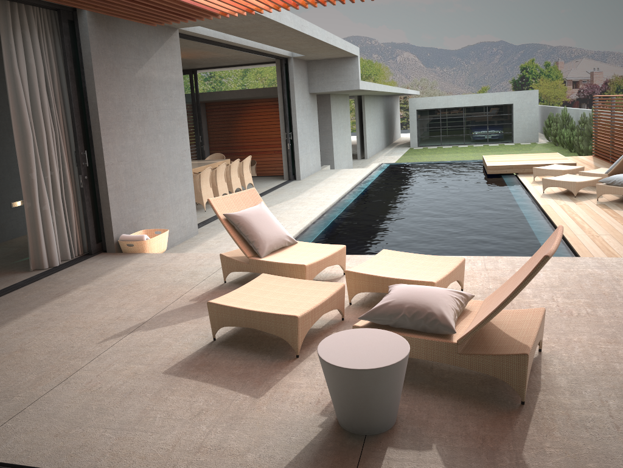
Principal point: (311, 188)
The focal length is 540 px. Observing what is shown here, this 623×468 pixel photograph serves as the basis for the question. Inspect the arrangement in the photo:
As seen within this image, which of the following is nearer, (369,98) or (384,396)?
(384,396)

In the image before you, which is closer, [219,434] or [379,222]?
[219,434]

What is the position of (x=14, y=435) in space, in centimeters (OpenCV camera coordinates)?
(-159, 132, 288)

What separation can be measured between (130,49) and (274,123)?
40.0ft

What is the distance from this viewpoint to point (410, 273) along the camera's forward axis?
4267mm

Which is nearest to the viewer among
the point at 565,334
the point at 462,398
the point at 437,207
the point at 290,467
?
the point at 290,467

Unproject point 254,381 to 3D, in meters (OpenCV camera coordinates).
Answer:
(-0.35, 1.17, 3.28)

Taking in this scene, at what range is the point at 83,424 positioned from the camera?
294cm

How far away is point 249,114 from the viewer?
1944cm

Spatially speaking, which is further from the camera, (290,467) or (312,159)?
(312,159)

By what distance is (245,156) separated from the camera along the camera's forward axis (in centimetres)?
1974

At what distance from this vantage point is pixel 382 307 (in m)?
3.26

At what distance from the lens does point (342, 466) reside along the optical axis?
2.46 m

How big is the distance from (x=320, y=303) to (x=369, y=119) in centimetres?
2302

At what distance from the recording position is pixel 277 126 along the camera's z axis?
63.1ft

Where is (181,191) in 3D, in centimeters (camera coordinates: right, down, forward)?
(-201, 4, 833)

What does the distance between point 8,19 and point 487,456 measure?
596 centimetres

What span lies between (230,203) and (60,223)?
236cm

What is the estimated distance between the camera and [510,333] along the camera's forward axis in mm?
3148

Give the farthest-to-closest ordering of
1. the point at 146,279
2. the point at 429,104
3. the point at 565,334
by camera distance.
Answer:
the point at 429,104, the point at 146,279, the point at 565,334

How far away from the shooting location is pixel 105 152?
6.56 m

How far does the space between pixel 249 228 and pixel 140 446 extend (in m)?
2.58

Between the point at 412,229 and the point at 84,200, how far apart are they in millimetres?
4631
